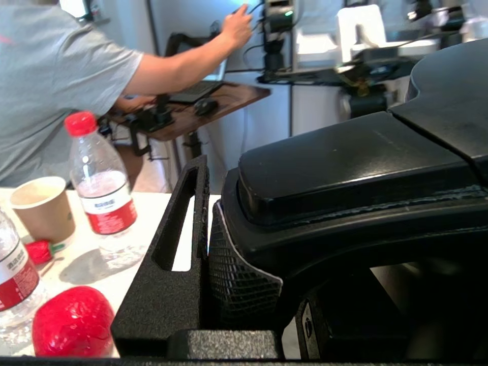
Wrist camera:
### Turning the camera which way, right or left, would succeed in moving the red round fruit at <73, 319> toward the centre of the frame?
Left

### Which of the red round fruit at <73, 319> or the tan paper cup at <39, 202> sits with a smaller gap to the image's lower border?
The red round fruit

